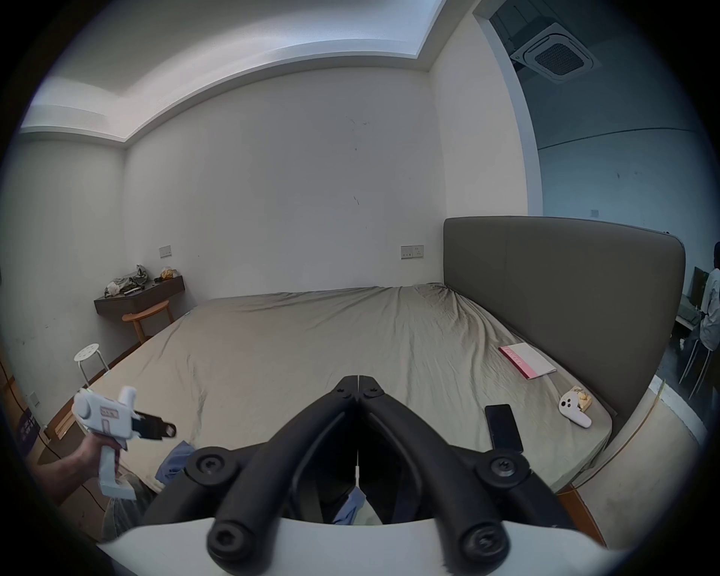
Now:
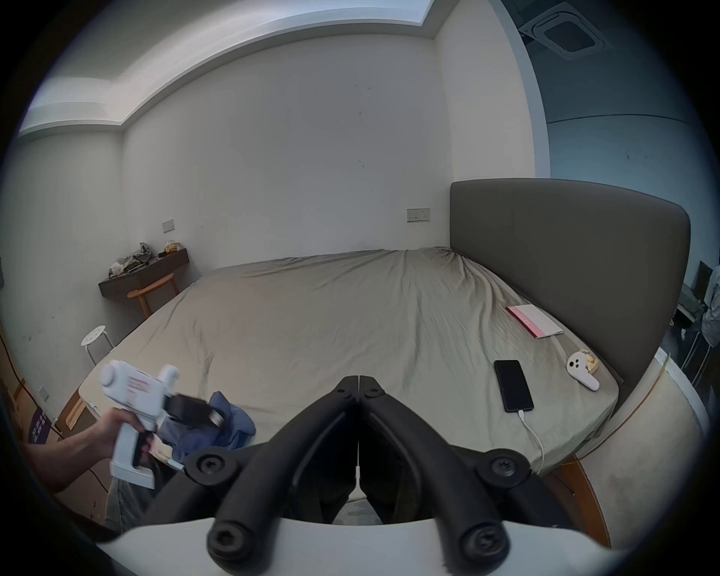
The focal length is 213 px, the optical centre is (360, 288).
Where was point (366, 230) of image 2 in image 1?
[360, 267]
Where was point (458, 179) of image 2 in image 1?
[451, 215]
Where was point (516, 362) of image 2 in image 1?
[507, 406]
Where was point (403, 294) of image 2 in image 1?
[396, 337]
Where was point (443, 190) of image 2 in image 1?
[436, 227]
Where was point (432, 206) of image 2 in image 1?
[425, 243]
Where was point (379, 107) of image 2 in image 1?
[375, 143]
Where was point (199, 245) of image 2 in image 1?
[195, 274]
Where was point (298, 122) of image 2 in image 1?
[296, 156]
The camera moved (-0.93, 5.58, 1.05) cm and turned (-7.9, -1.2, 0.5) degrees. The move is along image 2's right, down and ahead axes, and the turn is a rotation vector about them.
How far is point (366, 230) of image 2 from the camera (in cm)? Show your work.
Match in image 1: (360, 267)
Lens distortion: small
With the camera's turn undone = (360, 267) rotated by (7.9, 1.2, -0.5) degrees = (364, 237)
Parallax in y = 237 − 230 = 7 px, too small to triangulate
Depth ≈ 152.2 cm
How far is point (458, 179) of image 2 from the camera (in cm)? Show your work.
Match in image 1: (451, 215)
Lens distortion: too large to triangulate
Depth ≈ 129.2 cm
